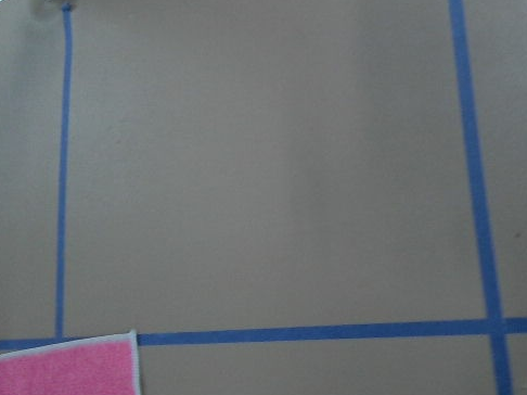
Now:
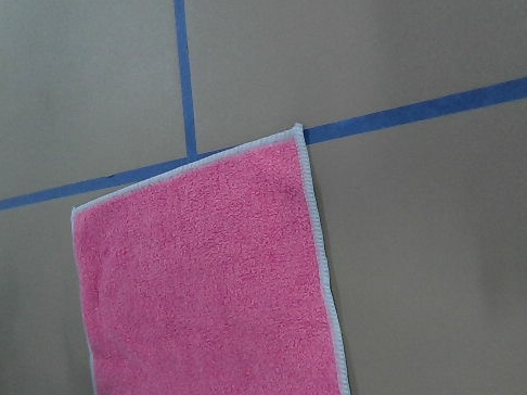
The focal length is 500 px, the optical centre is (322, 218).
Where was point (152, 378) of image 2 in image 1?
out of view
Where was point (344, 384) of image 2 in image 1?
out of view
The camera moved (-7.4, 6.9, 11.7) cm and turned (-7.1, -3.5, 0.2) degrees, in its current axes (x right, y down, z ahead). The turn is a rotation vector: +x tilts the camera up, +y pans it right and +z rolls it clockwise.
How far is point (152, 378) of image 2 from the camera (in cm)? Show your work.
In image 1: out of view, so can't triangulate
Depth ≈ 37.7 cm
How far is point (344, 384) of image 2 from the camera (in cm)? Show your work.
In image 1: out of view, so can't triangulate
Depth ≈ 29.3 cm
